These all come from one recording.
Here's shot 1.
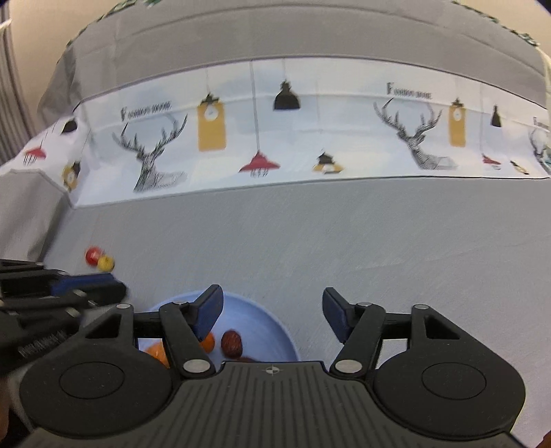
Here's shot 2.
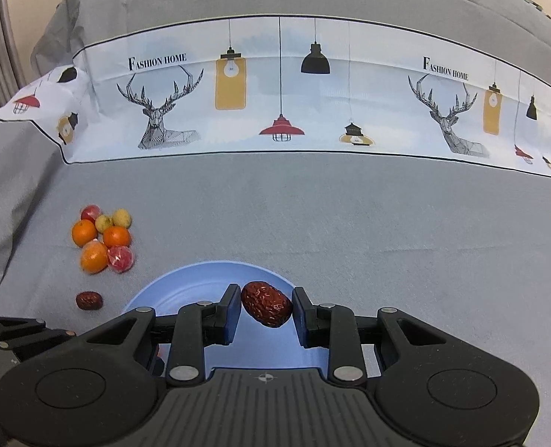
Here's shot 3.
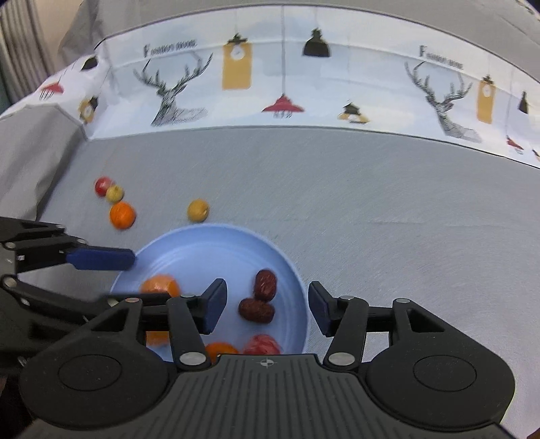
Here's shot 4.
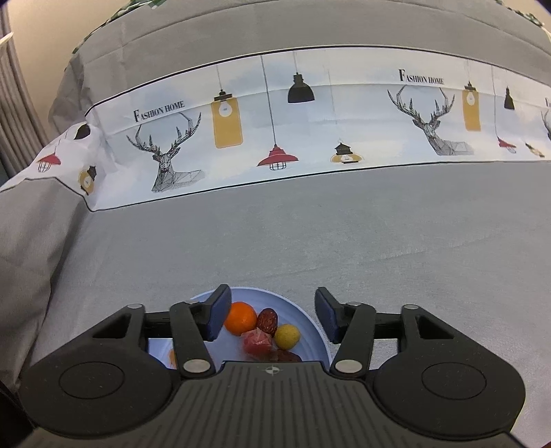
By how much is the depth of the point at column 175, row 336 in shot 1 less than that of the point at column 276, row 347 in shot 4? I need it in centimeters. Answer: 16.7 cm
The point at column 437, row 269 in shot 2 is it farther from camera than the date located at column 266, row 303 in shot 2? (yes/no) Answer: yes
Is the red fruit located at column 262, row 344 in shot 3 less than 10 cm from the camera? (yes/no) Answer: no
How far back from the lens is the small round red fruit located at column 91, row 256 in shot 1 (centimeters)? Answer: 33.5 cm
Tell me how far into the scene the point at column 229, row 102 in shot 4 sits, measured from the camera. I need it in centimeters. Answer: 50.5 cm
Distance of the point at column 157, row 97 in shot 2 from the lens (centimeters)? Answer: 50.6 cm
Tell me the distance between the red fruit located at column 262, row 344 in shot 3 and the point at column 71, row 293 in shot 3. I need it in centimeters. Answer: 25.4 cm
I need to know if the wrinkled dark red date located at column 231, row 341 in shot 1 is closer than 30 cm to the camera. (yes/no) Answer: yes
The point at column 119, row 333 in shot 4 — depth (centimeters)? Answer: 7.4 cm
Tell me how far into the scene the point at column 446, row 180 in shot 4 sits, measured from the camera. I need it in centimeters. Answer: 39.2 cm
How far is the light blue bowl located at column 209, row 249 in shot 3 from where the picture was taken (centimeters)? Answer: 26.7 cm
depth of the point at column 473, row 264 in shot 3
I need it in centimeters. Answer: 23.7 cm
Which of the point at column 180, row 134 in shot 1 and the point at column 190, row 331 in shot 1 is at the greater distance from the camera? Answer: the point at column 180, row 134 in shot 1
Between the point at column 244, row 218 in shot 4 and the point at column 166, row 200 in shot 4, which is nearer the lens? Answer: the point at column 244, row 218 in shot 4
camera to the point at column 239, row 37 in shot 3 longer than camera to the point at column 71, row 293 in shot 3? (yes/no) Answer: yes
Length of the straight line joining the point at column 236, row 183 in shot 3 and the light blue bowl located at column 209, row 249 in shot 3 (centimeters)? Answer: 11.1 cm
